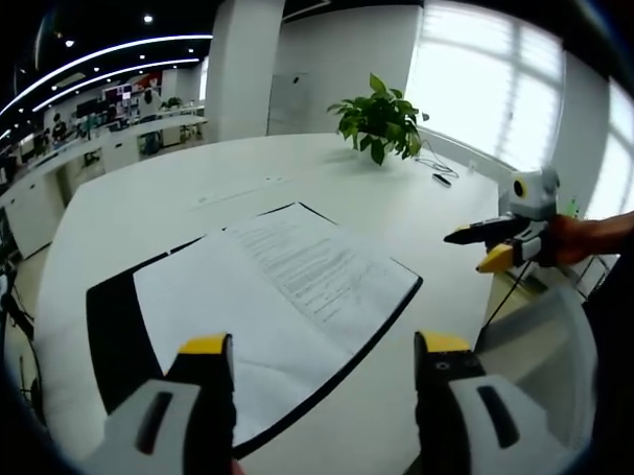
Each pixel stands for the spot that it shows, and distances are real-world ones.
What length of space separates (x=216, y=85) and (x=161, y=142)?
2.49 metres

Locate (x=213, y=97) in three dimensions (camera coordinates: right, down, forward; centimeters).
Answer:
(-134.3, -178.5, 217.7)

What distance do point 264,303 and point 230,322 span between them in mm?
51

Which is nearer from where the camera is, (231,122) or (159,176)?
(159,176)

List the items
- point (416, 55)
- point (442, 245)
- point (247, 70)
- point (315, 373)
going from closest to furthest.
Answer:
1. point (315, 373)
2. point (442, 245)
3. point (416, 55)
4. point (247, 70)

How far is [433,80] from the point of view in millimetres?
1668

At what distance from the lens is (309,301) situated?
0.907 ft

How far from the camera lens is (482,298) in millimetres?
314

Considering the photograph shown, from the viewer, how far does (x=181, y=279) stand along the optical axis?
0.903 ft

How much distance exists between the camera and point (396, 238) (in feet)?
1.44

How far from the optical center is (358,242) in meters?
0.39

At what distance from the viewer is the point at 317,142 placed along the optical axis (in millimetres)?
1104

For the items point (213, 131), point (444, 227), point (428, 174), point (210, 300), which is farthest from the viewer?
point (213, 131)

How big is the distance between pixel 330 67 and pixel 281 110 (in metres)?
1.12

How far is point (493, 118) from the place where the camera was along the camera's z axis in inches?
56.31

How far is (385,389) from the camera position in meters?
0.19

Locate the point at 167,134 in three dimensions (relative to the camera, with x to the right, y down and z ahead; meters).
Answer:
(-3.186, -2.166, 3.489)

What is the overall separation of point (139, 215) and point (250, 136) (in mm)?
2767

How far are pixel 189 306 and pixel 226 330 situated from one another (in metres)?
0.07

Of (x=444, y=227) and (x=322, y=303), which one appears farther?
(x=444, y=227)

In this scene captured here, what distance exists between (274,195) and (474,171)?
1688 millimetres

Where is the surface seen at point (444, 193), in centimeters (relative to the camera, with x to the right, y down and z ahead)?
(49.5, -17.0, 74.3)

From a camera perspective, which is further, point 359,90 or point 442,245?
point 359,90
